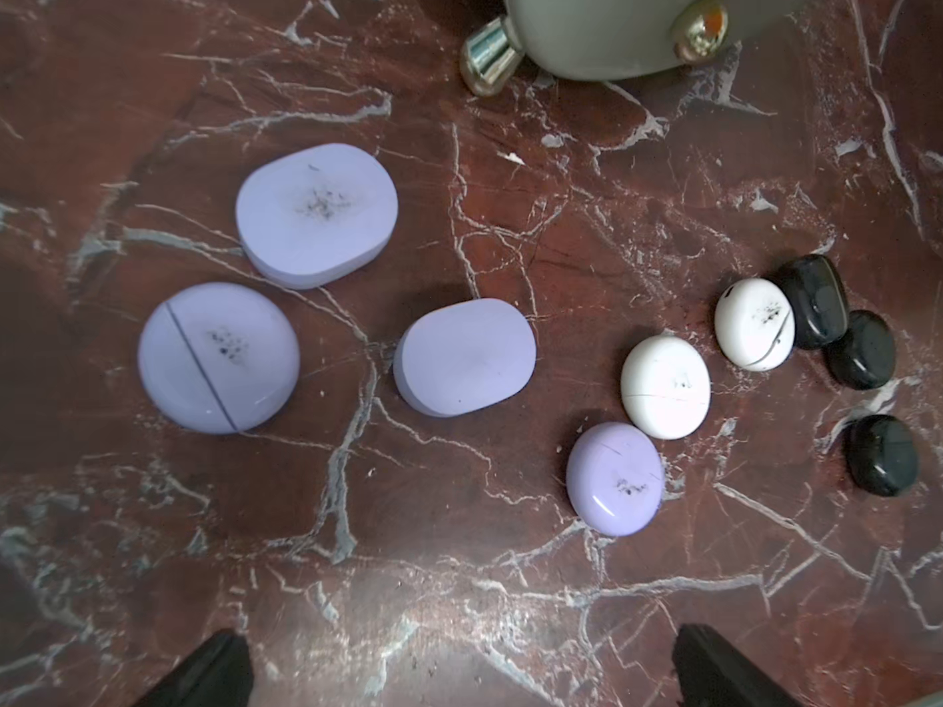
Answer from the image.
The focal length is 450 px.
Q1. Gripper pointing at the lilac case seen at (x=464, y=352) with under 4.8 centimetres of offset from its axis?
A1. yes

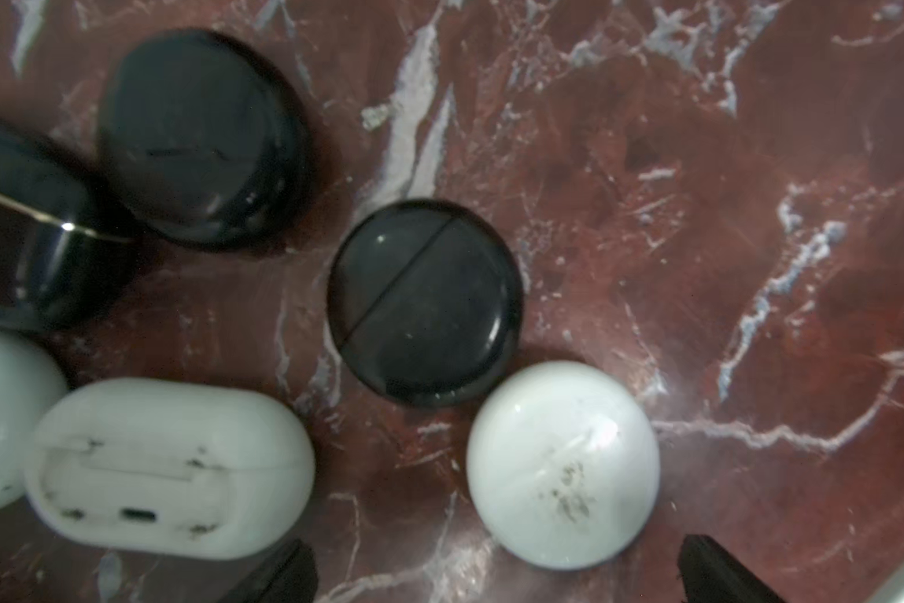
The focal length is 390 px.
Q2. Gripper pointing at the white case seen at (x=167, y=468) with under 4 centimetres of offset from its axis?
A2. no

